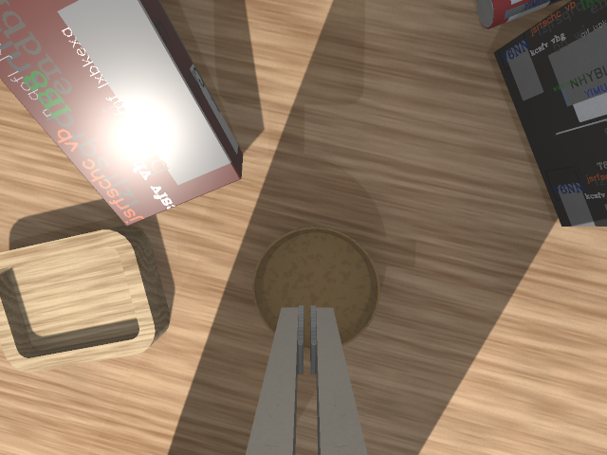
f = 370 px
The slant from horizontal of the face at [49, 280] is 0 deg.
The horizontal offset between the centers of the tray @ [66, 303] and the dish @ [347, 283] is 11.2 centimetres.
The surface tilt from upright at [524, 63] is 17 deg.
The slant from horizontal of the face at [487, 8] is 89 deg.
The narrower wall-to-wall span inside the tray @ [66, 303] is 4.3 centimetres.
